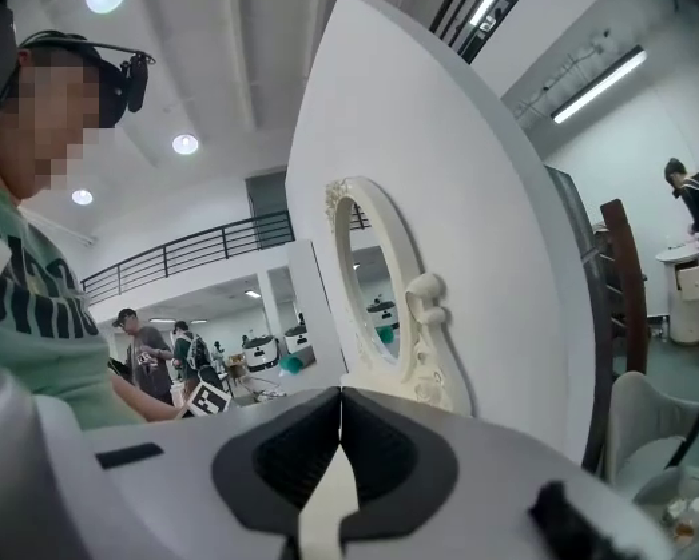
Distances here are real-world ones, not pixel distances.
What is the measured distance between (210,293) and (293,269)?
3.191 meters

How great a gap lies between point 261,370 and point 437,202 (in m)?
3.303

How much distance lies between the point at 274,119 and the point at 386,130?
5737 millimetres

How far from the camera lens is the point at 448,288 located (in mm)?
363

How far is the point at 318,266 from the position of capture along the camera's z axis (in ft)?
6.216

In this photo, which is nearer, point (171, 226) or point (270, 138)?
point (171, 226)

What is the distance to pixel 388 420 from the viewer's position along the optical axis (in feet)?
0.234

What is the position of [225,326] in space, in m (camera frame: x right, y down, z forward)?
(-3.137, 1.166, 4.498)

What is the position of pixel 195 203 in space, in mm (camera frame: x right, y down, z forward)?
(-3577, -1832, 3875)

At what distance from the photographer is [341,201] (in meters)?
0.683

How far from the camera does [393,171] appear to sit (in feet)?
1.429

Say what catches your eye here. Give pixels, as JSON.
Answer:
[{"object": "black headset", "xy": [122, 80]}]

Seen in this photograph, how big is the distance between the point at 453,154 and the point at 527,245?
17.6 centimetres

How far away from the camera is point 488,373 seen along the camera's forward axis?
0.961ft

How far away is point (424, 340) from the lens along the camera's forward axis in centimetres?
39.6

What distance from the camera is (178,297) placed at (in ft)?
11.221

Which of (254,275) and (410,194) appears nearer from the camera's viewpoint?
(410,194)

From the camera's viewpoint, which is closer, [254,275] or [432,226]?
[432,226]
